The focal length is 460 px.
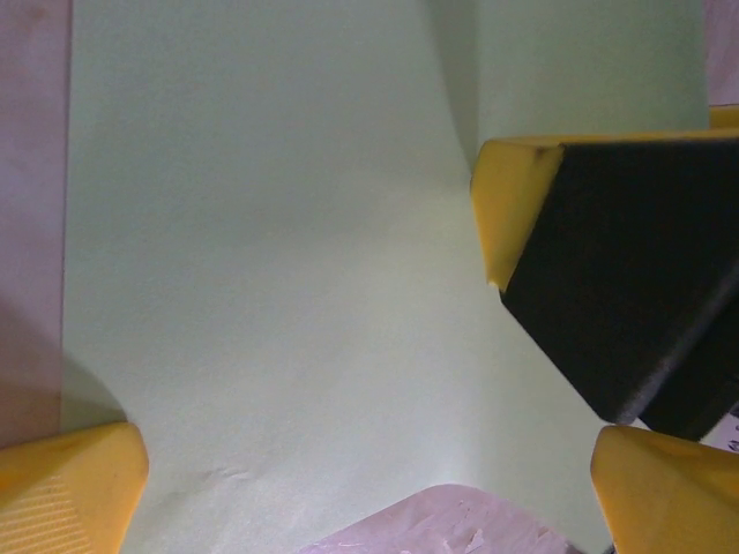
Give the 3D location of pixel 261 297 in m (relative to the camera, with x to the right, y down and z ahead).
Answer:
(-0.023, 0.004, 0.103)

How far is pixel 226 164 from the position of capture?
0.088 m

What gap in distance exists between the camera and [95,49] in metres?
0.070

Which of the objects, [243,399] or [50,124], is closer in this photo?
[50,124]

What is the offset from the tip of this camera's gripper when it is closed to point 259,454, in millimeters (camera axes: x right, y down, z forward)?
(-27, 10, 23)

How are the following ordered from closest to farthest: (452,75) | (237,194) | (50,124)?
1. (50,124)
2. (237,194)
3. (452,75)

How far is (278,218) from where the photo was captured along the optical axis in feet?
0.327

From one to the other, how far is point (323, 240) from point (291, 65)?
39mm

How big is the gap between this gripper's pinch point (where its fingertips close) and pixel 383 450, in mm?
63

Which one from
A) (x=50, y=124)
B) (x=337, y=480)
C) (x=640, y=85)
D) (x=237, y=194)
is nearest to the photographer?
(x=50, y=124)

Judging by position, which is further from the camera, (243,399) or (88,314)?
(243,399)

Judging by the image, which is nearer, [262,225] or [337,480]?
[262,225]

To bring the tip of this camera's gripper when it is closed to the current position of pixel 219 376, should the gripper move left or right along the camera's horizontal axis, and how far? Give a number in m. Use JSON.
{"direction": "left", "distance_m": 0.033}

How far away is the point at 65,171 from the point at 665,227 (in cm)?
9.9

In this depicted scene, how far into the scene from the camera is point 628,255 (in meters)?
0.082

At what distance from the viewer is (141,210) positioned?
0.081m

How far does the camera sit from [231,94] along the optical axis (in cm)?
8.5

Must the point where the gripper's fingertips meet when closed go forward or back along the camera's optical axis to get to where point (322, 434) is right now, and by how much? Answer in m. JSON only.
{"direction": "forward", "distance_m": 0.036}

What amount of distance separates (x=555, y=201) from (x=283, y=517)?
0.111m

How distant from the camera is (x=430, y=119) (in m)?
0.119

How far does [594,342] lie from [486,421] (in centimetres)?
11.3

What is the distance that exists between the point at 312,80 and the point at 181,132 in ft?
0.098

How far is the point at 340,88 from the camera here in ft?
0.325

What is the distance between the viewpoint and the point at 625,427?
0.287 feet

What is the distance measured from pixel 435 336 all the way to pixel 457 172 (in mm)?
53

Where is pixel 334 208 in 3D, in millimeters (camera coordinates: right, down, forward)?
(-7, -17, 108)

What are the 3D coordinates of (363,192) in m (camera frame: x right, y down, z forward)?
(0.000, -0.022, 0.112)
